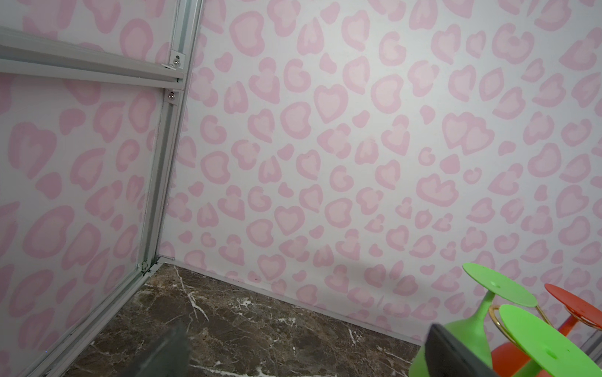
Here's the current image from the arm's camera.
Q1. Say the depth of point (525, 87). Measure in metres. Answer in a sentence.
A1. The camera is 0.518 metres from point (525, 87).

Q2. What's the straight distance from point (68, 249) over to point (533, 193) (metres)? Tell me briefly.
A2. Straight line: 0.922 metres.

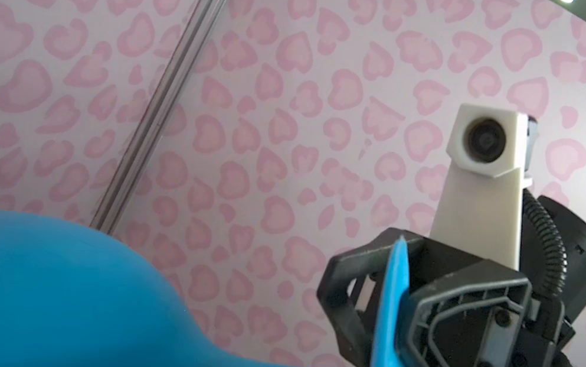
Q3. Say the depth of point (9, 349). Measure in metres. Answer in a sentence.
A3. The camera is 0.116 metres from point (9, 349).

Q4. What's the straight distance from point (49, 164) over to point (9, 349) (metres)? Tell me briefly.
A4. Straight line: 0.667 metres.

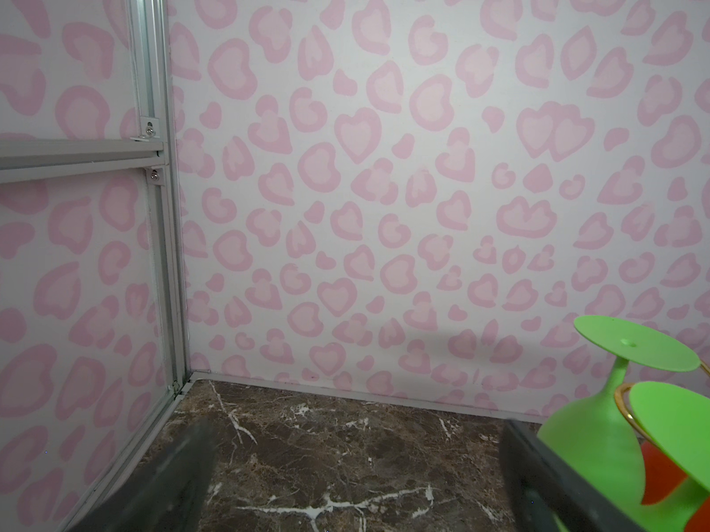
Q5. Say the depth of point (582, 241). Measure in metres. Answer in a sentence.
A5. The camera is 0.522 metres from point (582, 241).

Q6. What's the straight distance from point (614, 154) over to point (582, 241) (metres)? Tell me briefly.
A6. Straight line: 0.136 metres.

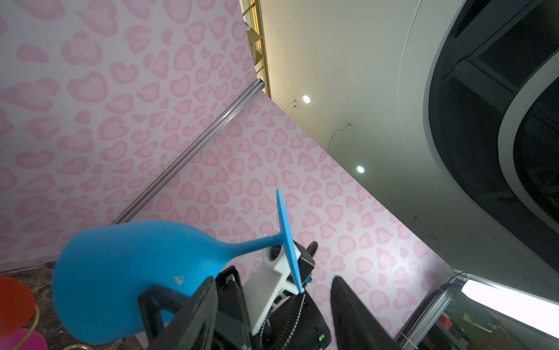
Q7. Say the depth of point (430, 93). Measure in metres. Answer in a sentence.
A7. The camera is 1.635 metres from point (430, 93).

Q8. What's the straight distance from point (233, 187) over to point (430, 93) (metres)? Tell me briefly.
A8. Straight line: 1.833 metres.

